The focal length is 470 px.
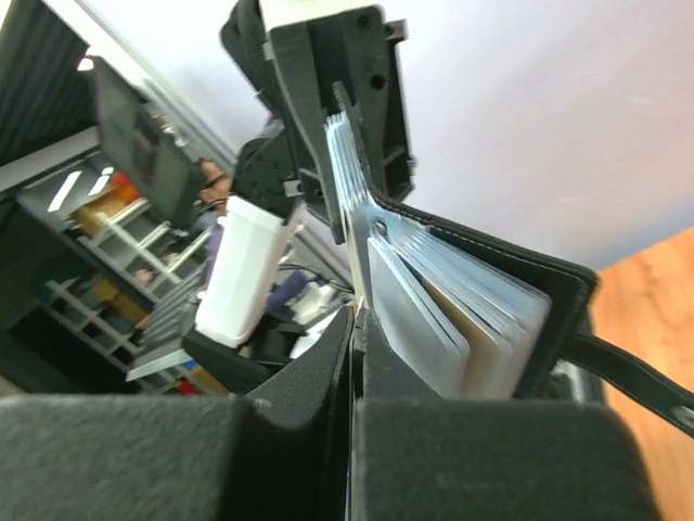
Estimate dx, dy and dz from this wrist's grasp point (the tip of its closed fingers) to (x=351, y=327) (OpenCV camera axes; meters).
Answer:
(-0.003, -0.001, -0.029)

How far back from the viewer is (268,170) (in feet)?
1.226

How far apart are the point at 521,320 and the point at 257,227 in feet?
0.996

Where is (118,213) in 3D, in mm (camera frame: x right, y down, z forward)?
(-2017, -419, 4261)

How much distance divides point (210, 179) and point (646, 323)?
62.8 cm

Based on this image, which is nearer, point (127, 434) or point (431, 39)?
point (127, 434)

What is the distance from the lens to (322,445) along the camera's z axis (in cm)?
5.1

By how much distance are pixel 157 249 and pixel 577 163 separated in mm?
4253

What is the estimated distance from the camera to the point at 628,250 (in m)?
0.666

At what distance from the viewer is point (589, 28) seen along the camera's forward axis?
1.758 ft

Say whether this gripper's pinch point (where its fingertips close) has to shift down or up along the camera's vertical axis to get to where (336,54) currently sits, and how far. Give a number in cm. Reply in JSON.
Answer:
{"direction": "up", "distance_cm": 12.6}

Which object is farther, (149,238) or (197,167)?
(149,238)

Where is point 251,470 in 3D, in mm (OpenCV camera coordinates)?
(-8, 17, 39)

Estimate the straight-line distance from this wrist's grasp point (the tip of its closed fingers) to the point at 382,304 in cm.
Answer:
2.9

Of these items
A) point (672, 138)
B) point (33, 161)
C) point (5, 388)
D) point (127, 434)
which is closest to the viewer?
point (127, 434)

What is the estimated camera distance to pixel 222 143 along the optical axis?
766 millimetres

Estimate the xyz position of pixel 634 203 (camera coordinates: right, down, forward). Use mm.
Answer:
(406, -80, 628)

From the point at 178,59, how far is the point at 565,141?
577mm

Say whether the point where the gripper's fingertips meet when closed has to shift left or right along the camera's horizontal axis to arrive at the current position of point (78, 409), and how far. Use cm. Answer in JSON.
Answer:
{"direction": "left", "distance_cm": 2.3}

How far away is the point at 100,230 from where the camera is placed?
4.222 metres

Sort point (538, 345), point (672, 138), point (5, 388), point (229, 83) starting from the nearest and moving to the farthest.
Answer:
point (538, 345), point (672, 138), point (229, 83), point (5, 388)

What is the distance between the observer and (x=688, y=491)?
0.377 meters

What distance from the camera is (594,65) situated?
55.5 centimetres

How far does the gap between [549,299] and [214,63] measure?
684mm

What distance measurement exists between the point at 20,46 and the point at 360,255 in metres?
3.944

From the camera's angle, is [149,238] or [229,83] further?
[149,238]

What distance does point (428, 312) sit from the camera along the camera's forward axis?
0.153m
